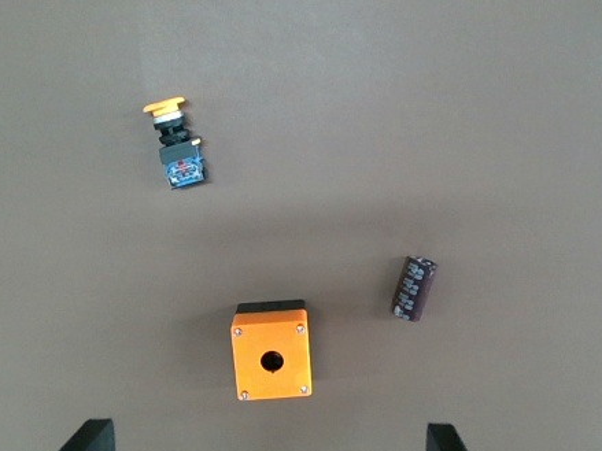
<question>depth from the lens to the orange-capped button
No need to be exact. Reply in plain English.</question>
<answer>I'd estimate 19 inches.</answer>
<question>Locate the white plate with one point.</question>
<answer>I don't see the white plate anywhere in the frame.</answer>
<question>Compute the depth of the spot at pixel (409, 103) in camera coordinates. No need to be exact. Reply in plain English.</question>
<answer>Close to 20 inches.</answer>
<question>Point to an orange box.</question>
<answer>(273, 352)</answer>
